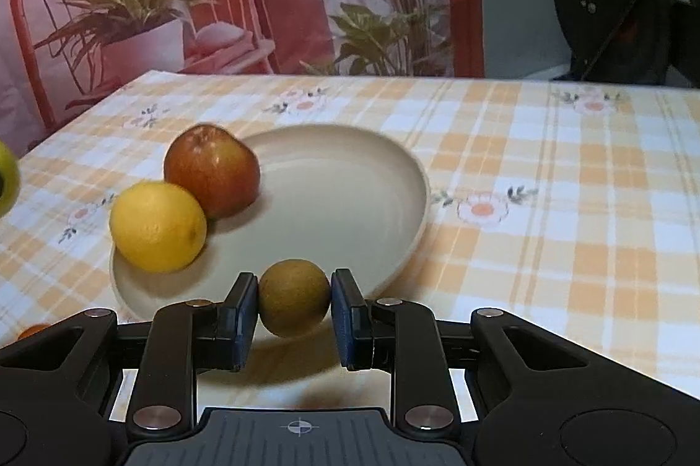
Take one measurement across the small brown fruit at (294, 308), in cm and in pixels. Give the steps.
Real size ≈ 2.3 cm
Edges: (294, 259), (294, 337)
Size in the image = 337 − 259 = 78 px
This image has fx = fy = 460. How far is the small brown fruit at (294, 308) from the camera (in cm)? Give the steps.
Depth = focal length × real size ÷ size in the image = 460 × 2.3 ÷ 78 = 13.6 cm
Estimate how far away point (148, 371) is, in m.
0.069
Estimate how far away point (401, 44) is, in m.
0.902
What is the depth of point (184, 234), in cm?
25.6
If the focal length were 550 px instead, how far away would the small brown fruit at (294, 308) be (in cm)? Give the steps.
Depth = focal length × real size ÷ size in the image = 550 × 2.3 ÷ 78 = 16.2 cm
